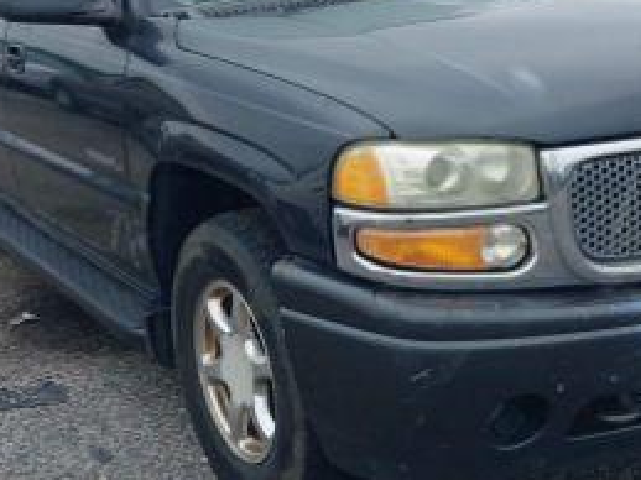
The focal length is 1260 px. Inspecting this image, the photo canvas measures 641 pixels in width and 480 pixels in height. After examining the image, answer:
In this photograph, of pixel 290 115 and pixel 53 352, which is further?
pixel 53 352

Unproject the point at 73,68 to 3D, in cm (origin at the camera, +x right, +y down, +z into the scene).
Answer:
(-79, -55, 397)

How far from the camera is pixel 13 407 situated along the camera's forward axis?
14.1ft

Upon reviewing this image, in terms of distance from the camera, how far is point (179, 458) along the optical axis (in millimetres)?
3807

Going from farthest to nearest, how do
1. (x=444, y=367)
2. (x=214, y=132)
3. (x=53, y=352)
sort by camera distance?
(x=53, y=352) → (x=214, y=132) → (x=444, y=367)

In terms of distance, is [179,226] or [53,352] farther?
[53,352]

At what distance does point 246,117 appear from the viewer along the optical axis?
9.95ft

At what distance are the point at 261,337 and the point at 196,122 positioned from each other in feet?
1.89

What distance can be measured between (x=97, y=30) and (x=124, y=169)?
1.53 feet

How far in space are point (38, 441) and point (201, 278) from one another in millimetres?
1042

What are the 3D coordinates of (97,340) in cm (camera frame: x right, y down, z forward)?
(-87, 39, 491)

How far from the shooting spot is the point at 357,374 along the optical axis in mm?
2726

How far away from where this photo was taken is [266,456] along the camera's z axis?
3.27 metres

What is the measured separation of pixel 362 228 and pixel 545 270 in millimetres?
398

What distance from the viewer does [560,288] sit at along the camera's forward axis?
2.72 m

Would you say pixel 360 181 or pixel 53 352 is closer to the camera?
pixel 360 181

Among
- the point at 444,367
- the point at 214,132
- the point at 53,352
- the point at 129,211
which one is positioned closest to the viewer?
the point at 444,367

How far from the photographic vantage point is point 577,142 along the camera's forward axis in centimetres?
271

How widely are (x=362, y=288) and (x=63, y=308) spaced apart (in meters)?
2.87

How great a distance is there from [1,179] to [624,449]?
316 centimetres

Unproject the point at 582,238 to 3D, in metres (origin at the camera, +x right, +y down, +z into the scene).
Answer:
(0.56, 0.00, 2.72)

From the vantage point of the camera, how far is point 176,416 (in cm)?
412

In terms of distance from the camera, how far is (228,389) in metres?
3.39
